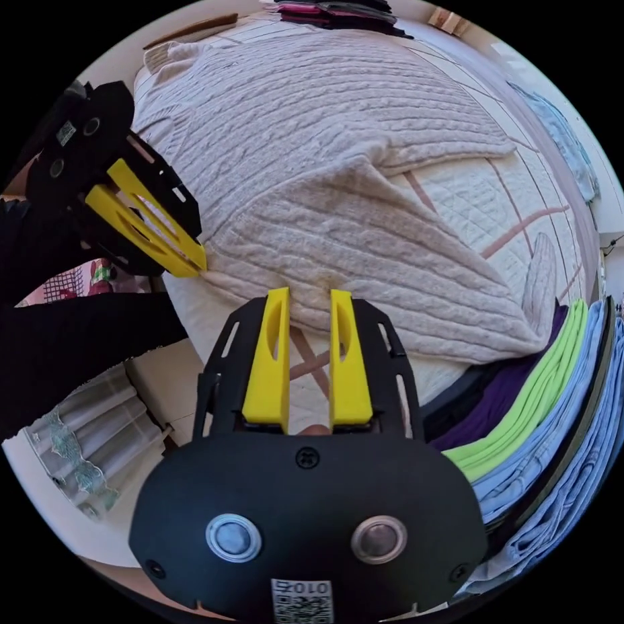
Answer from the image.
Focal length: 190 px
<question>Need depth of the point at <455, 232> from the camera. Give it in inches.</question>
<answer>5.0 inches</answer>
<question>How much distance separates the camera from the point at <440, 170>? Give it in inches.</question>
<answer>4.9 inches</answer>
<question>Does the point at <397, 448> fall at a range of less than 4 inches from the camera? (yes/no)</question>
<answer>yes</answer>
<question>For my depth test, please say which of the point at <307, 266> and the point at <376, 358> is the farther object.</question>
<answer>the point at <307, 266></answer>
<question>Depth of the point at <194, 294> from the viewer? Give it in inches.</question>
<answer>5.5 inches</answer>
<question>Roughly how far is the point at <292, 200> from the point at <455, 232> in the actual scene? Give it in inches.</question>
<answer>5.5 inches</answer>
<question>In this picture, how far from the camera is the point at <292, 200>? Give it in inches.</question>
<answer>4.9 inches</answer>
